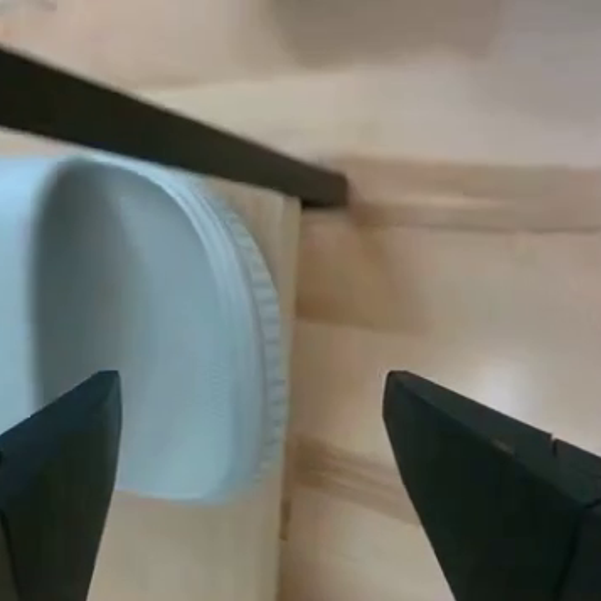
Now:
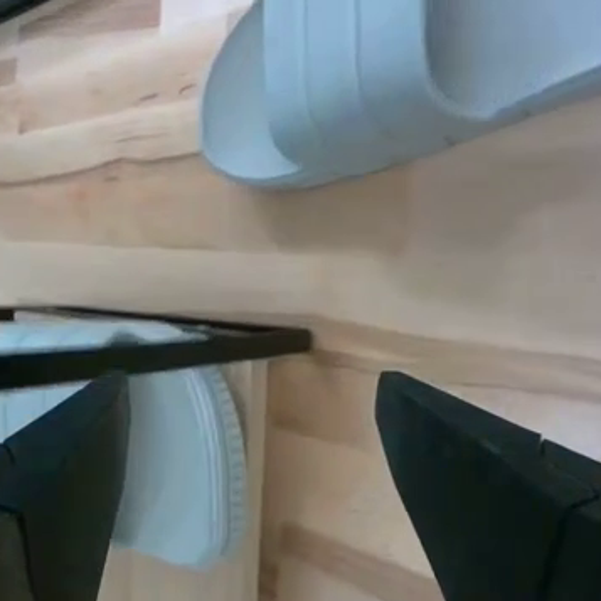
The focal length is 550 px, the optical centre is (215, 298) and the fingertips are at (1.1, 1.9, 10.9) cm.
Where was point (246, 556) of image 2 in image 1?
[271, 491]
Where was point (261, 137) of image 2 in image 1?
out of view
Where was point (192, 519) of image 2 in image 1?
[201, 437]
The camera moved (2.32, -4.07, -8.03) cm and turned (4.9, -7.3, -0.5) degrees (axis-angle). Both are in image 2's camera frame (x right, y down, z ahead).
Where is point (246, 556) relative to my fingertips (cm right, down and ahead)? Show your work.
Match in image 1: (271, 491)
Lens distortion: small
With the camera's turn undone = (271, 491) rotated by (-4.9, 7.3, 0.5) degrees = (344, 551)
Shift in x = 344 − 246 = 98 px
Pixels from centre = 344 − 215 = 129 px
Depth = (focal length × move right − pixels from centre × move ahead) / shift = (550 × 2.32 − 129 × (-8.03)) / 98 = (1276 − (-1035.87)) / 98 = 2311.87 / 98 = 23.6 cm
Right of the camera = (x − centre x) × depth / focal length = (246 − 215) × 23.6 / 550 = 1.3 cm
Down from the camera = (y − centre y) × depth / focal length = (556 − 298) × 23.6 / 550 = 11.1 cm
Offset = (right, down, depth) − fingertips = (1.3, 11.1, 23.6) − (1.1, 1.9, 10.9) = (0.2, 9.2, 12.7) cm
Between the fingers? no
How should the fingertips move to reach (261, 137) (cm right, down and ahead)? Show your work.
Match in image 1: out of view, so can't triangulate
Estimated depth ≈ 25.3 cm
Right of the camera = (x − centre x) × depth / focal length = (261 − 215) × 25.3 / 550 = 2.1 cm
Down from the camera = (y − centre y) × depth / focal length = (137 − 298) × 25.3 / 550 = -7.4 cm
Offset = (right, down, depth) − fingertips = (2.1, -7.4, 25.3) − (1.1, 1.9, 10.9) = (1.0, -9.3, 14.4) cm
Between the fingers? no
